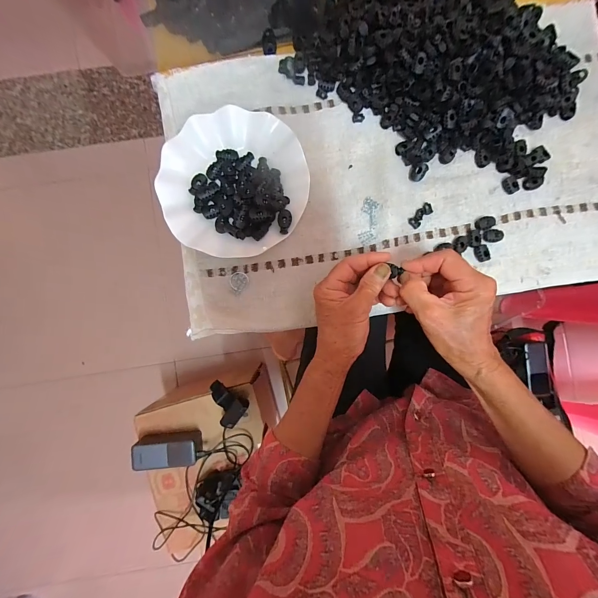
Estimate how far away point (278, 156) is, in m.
0.34
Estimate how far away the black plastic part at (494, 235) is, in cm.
36.6
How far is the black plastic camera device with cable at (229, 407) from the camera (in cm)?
60.9
